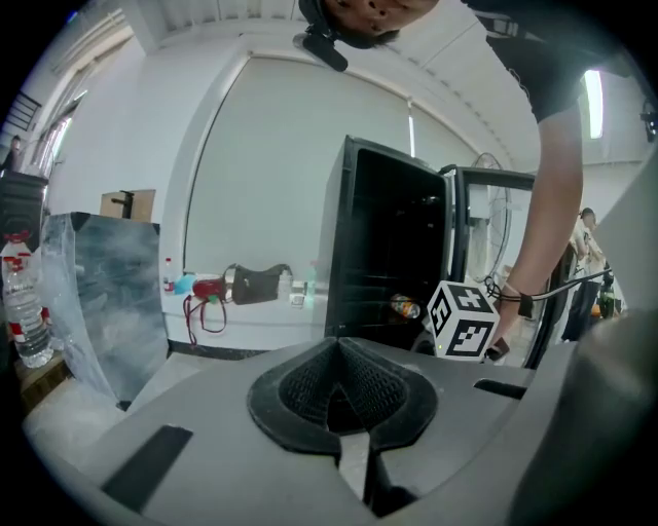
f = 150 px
Can you tell how far the point at (248, 294) is from the camera? (in cm) Answer in a sentence.
I'd estimate 82.6 cm.

Can you tell how far the point at (234, 207) is from the camera? (in cm) Answer in a sentence.
I'd estimate 90.5 cm.

Can you tell how far the point at (228, 300) is from the camera? (in cm) Answer in a sentence.
I'd estimate 77.4 cm.

Can you tell how far the point at (226, 137) is from the camera? (in cm) Answer in a sentence.
I'd estimate 79.9 cm.

Can you tell how far the point at (405, 309) is from the camera? (in cm) Answer in a sentence.
I'd estimate 51.2 cm.

Can you tell how far the point at (309, 154) is from the camera? (in cm) Answer in a sentence.
I'd estimate 100.6 cm.

Guess how far the point at (345, 385) is from the lens. (in cm) Tell me briefly.
Estimated at 9.5 cm.

How far are the point at (309, 154) and the point at (226, 137) from each other? (in cm) Tell me briefly.
~62.8 cm

